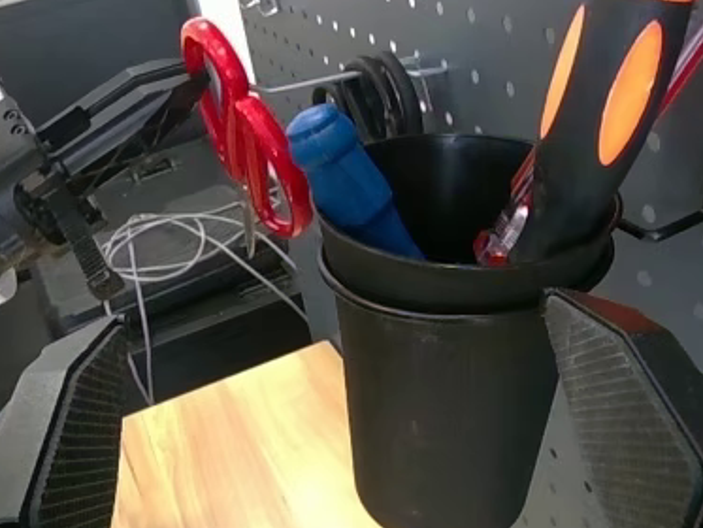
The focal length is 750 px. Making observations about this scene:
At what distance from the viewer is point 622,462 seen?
0.103m

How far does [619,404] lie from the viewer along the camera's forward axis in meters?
0.105

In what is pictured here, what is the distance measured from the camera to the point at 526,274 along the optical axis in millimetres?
244

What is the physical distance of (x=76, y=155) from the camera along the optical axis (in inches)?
14.71
